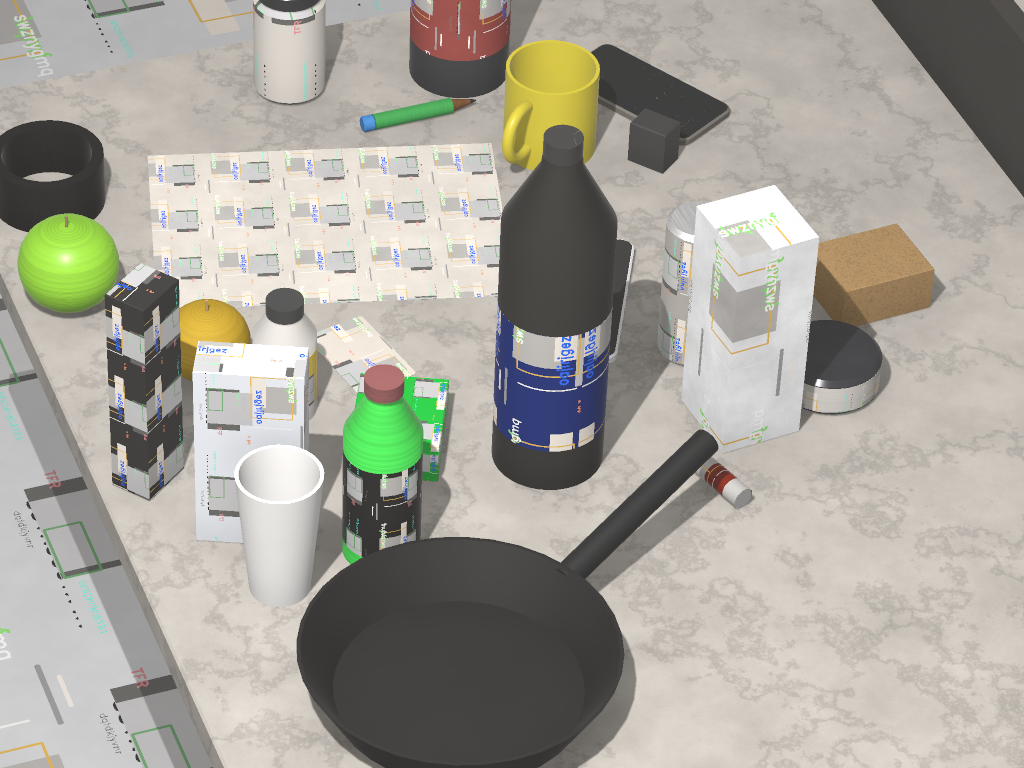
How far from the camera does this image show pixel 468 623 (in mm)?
3018

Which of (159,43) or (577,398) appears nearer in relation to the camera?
(577,398)

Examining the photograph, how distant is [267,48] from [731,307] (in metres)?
0.588

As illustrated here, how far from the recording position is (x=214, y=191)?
134.56 inches

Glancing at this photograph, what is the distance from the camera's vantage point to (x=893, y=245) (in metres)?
3.325

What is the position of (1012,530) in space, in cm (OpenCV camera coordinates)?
(38.9, 11.4, 312.4)

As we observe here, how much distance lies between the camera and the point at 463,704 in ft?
9.685

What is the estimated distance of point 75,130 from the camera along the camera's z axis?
3.398 metres

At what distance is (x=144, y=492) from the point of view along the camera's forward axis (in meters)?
3.112

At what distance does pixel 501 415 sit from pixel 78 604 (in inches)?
51.11

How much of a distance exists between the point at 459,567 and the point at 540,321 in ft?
0.641

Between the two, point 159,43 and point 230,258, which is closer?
point 230,258

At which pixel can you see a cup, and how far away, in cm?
(279, 520), 296.3 cm

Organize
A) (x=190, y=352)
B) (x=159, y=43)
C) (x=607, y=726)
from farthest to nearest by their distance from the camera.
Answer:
(x=159, y=43) → (x=190, y=352) → (x=607, y=726)

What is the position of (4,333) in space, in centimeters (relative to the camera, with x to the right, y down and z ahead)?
(-58.8, -5.8, 465.9)

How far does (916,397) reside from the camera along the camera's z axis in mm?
3242

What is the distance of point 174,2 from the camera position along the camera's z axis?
5.178 m

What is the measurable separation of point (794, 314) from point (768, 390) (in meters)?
0.074
